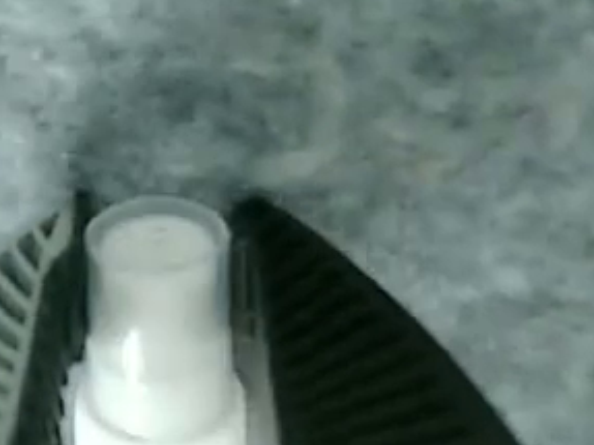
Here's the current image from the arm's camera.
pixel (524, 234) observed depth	11.6 cm
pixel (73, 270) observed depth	11.4 cm
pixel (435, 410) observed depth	9.5 cm
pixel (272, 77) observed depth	10.2 cm
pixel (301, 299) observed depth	10.8 cm
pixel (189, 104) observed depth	10.4 cm
